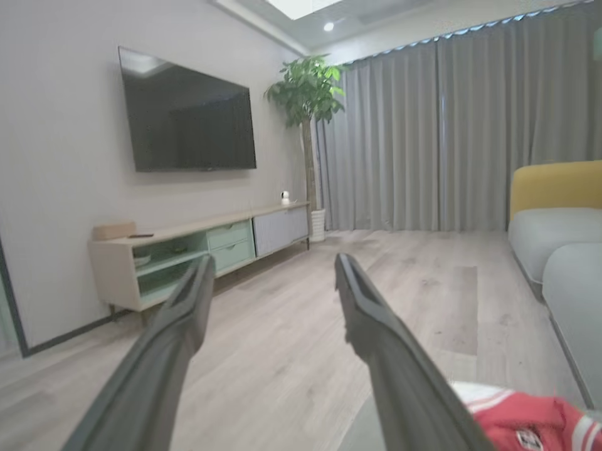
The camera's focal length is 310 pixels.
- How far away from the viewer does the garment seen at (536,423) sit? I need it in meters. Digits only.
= 0.342
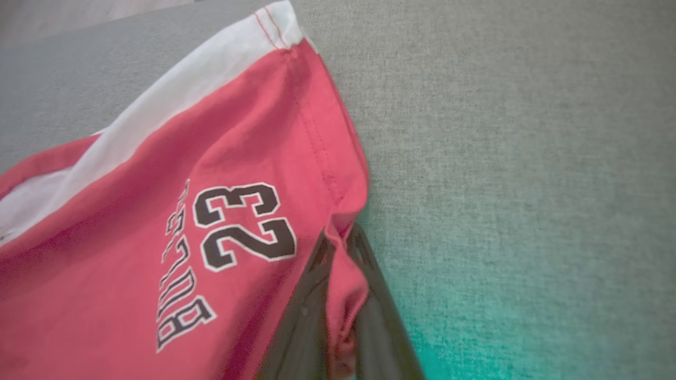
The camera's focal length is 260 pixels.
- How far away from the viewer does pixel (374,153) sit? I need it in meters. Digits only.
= 0.112
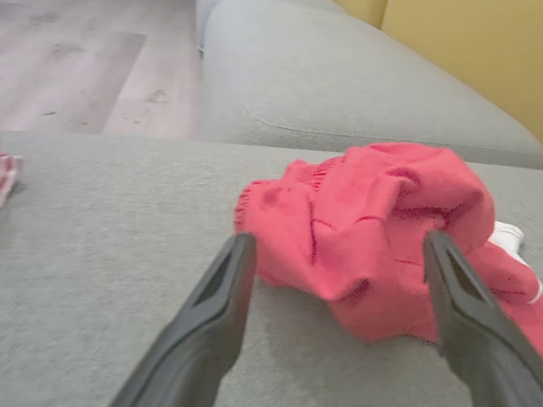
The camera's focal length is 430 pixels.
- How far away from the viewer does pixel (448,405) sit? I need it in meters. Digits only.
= 0.183
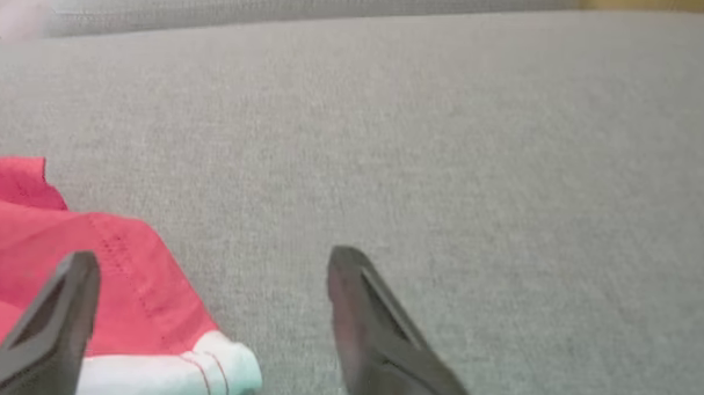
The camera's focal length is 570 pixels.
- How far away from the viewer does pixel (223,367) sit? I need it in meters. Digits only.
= 0.156
